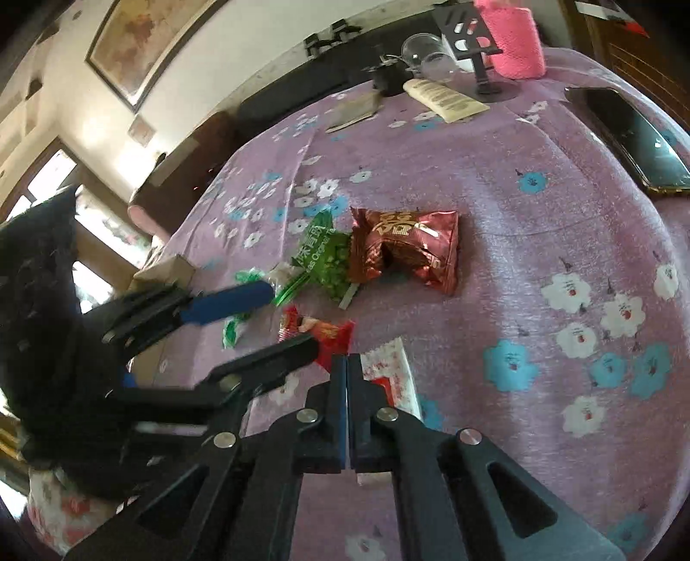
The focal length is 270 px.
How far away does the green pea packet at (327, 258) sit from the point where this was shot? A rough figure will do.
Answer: 164 mm
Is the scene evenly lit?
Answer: No, bright light comes from the windows on the left while other parts of the room are dim.
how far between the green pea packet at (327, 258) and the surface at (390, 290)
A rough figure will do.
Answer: 44 mm
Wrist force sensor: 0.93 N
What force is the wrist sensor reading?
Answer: 0.93 N
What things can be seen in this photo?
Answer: Snack packets, a phone, a tube, a pink holder, a flowery tablecloth, a framed picture and a black gripper.
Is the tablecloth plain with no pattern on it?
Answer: No, it has a flower pattern.
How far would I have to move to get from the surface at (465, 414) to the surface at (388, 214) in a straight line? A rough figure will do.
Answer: 112 mm
